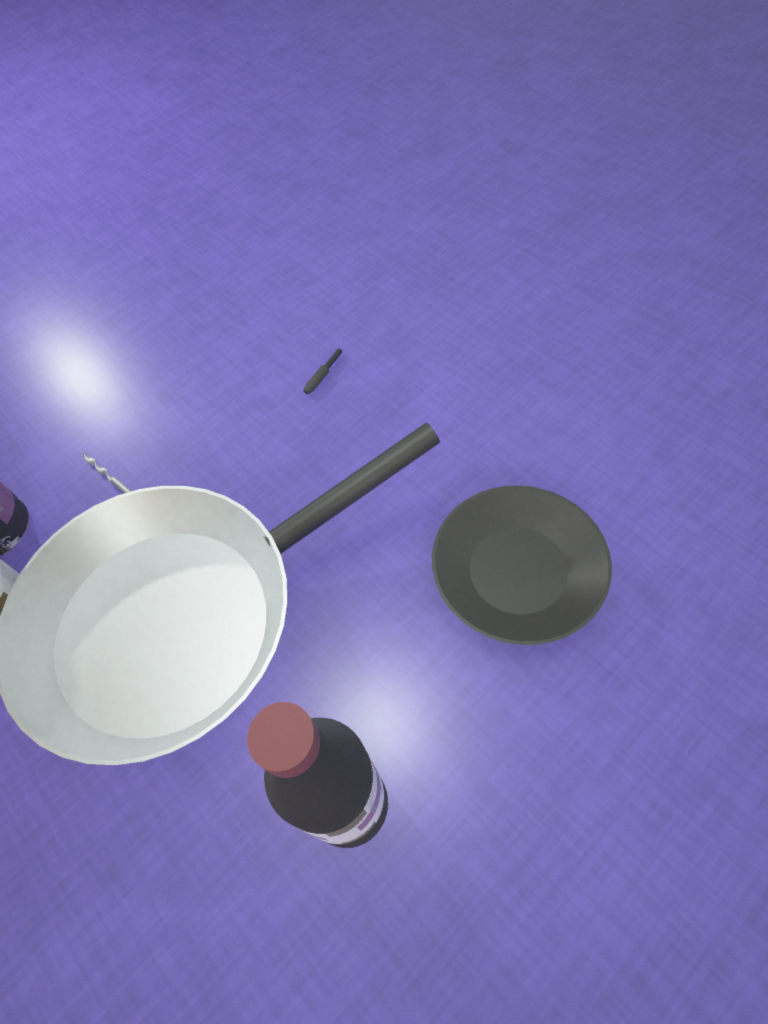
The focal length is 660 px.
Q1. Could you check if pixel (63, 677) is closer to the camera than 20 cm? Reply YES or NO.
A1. NO.

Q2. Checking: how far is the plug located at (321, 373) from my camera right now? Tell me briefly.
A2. Estimated at 69.9 cm.

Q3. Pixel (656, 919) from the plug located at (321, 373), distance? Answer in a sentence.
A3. That's roughly 55.1 cm.

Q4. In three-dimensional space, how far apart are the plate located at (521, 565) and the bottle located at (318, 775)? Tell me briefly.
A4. About 30.6 cm apart.

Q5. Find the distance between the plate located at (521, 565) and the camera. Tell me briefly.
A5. 57.3 cm.

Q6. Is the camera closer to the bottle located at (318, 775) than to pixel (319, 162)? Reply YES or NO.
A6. YES.

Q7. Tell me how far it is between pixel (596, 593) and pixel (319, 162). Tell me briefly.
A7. Somewhere around 71.5 cm.

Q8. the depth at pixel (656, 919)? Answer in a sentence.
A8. Pixel (656, 919) sits about 43.9 cm away.

